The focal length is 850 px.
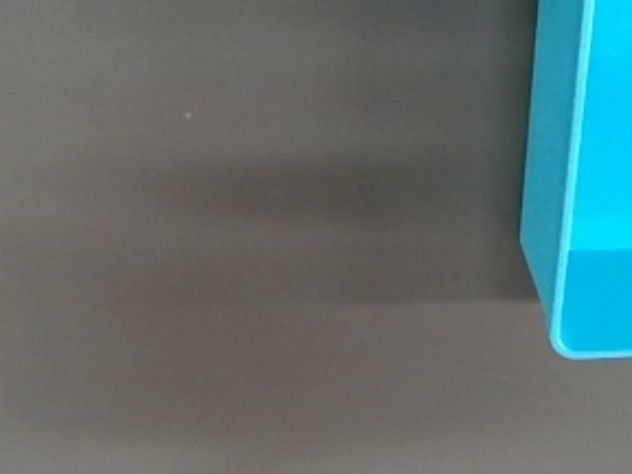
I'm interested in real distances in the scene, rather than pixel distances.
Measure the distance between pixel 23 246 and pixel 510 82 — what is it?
0.970ft

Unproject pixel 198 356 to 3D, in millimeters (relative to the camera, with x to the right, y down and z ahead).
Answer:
(-74, 75, 531)

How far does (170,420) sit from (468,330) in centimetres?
19.9

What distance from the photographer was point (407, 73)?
1.517 ft

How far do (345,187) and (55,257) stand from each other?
177mm

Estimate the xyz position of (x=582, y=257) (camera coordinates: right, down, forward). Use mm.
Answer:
(154, 12, 499)

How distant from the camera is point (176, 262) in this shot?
504 millimetres

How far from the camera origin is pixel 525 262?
51.1 cm

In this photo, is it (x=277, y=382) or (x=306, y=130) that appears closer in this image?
(x=306, y=130)

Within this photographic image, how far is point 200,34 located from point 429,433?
294mm

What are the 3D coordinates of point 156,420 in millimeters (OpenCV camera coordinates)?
(-104, 119, 550)

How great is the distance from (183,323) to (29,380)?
10.9 centimetres

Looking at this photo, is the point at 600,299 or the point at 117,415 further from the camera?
the point at 117,415

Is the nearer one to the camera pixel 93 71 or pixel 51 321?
pixel 93 71

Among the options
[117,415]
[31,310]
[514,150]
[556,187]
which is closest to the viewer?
[556,187]

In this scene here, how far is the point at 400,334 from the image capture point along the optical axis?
0.529 meters

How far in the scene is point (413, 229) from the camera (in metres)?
0.500

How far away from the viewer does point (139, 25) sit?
44.7cm

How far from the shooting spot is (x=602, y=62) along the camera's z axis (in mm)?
461

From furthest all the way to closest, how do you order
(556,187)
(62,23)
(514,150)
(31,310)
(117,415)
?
(117,415)
(31,310)
(514,150)
(62,23)
(556,187)

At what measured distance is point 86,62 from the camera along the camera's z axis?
454 millimetres

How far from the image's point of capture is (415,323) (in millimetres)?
526

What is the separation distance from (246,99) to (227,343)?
15.6 centimetres
